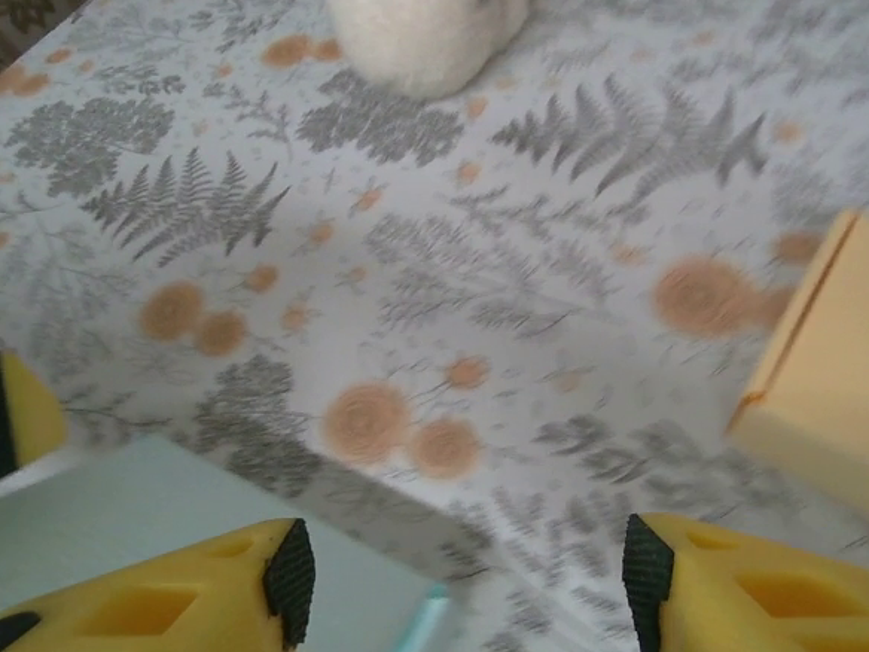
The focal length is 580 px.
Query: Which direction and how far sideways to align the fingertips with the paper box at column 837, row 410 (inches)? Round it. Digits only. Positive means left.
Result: -5
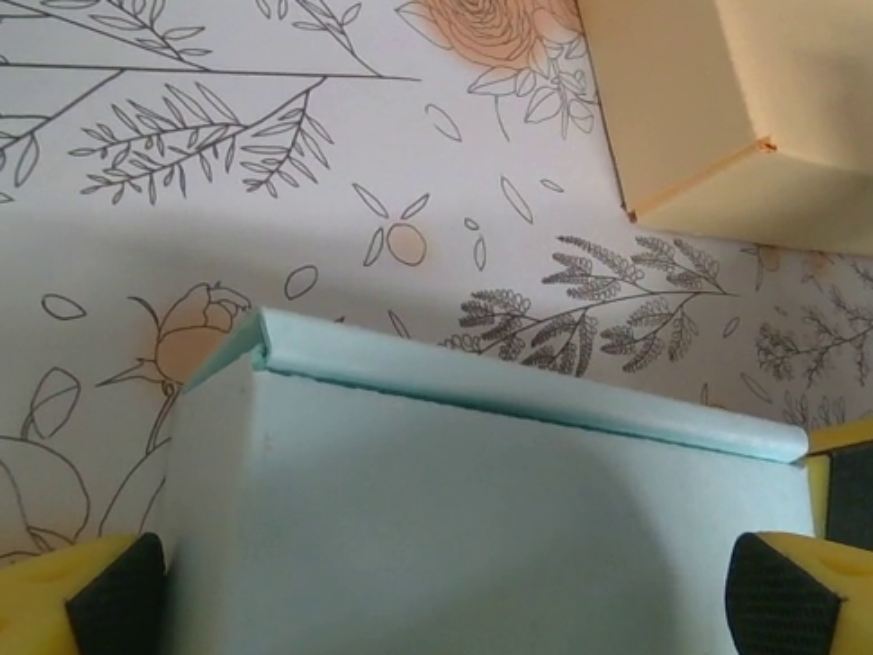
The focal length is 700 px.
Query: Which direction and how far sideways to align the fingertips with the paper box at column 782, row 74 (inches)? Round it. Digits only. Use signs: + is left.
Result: -3
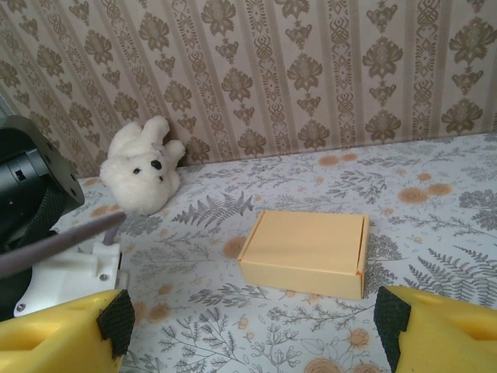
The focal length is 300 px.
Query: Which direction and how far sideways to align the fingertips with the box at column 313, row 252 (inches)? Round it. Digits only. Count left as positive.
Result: -3
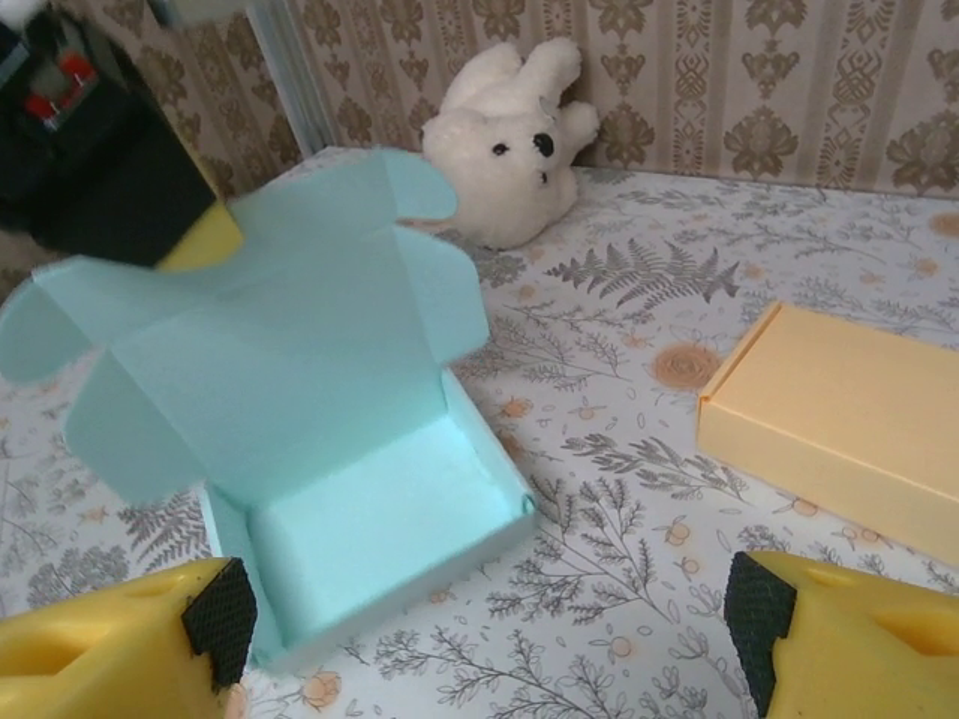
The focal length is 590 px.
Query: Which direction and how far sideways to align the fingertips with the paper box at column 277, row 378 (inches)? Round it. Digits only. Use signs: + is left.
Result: 4
